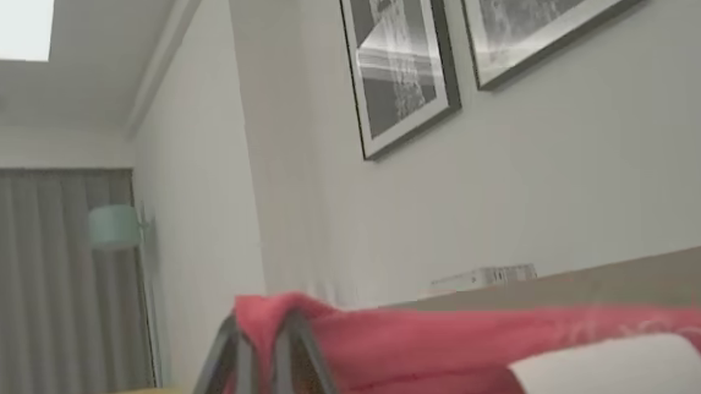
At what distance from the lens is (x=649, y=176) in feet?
3.957

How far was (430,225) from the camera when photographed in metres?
1.735

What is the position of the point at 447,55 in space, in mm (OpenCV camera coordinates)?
(241, -359, 1655)

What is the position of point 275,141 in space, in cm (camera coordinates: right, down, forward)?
(-27.5, -20.1, 220.7)

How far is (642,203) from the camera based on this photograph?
3.984 feet

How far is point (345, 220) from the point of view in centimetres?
211.2

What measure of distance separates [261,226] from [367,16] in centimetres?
74.9

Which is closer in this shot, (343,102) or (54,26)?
(343,102)

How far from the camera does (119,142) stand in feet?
12.804

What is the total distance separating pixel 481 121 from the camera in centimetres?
157.7

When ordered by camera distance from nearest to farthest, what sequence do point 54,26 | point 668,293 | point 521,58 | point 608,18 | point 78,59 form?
point 668,293, point 608,18, point 521,58, point 54,26, point 78,59

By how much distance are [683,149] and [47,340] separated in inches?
131.84

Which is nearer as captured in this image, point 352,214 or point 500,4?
point 500,4

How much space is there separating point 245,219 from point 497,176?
38.39 inches

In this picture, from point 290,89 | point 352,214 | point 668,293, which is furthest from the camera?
point 290,89

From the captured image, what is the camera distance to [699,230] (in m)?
1.123

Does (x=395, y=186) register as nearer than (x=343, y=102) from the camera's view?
Yes

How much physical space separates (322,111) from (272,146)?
0.227m

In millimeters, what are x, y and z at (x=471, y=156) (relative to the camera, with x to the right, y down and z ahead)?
(300, -99, 1603)

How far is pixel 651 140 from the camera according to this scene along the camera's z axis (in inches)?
47.53

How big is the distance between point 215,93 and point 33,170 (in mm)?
1856

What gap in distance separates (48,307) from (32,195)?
72.3cm

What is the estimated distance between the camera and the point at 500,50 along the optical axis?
1484mm
